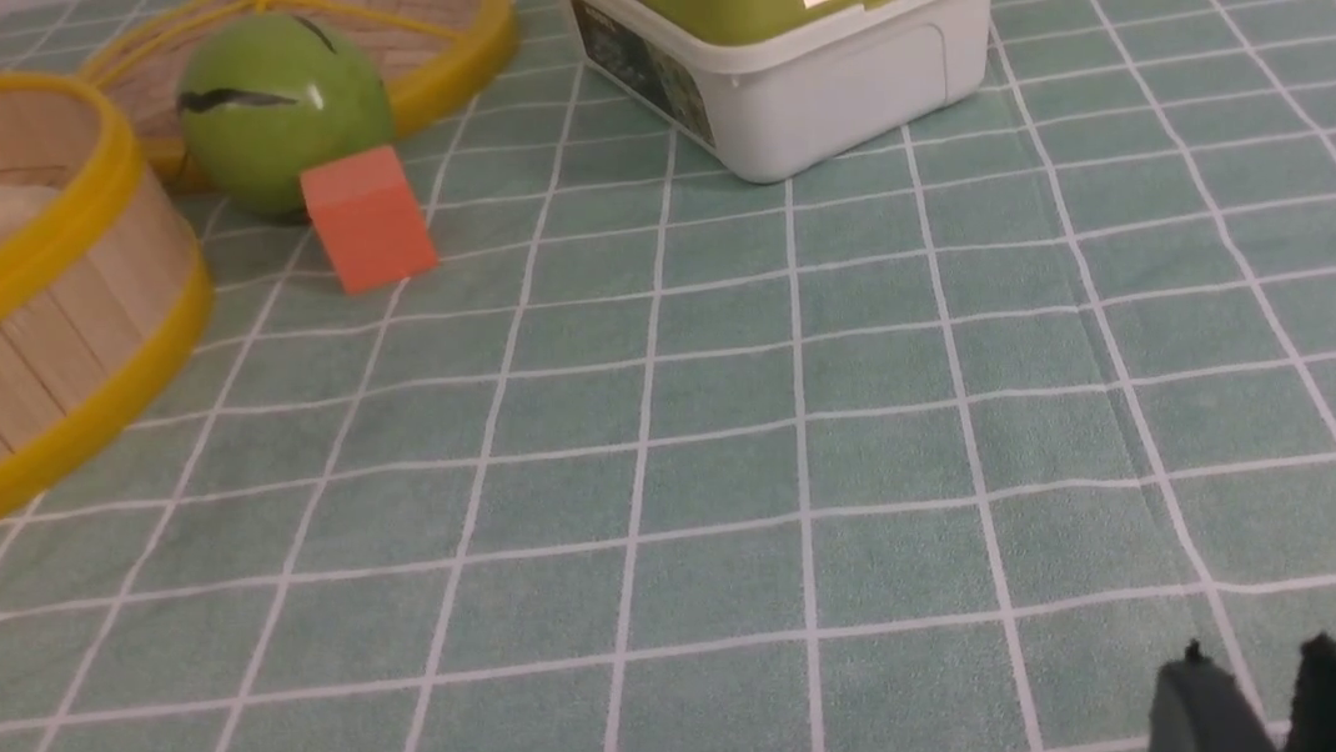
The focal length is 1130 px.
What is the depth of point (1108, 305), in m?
0.36
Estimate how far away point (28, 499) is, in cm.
36.2
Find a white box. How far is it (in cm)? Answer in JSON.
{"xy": [782, 100], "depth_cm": 41.7}
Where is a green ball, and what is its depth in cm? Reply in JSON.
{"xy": [282, 103], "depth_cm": 42.4}
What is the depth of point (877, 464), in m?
0.32
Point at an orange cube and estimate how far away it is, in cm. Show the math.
Position in the image: (361, 200)
Opposite edges: (347, 158), (389, 282)
Apparent span = sqrt((389 - 347)^2 + (282 - 158)^2) = 131 px
Real span ≈ 4.7 cm
Depth = focal length * real span / apparent span = 1130 * 4.7 / 131 = 40.5 cm
